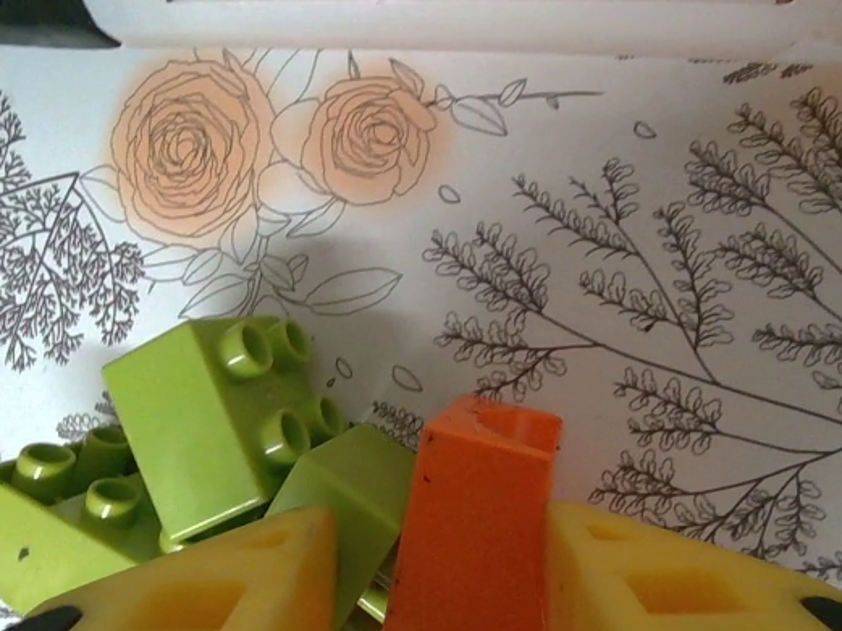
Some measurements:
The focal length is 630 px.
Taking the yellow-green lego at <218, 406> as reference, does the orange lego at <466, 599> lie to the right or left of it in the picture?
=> right
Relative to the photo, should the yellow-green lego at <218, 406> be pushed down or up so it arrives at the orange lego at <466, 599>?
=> down
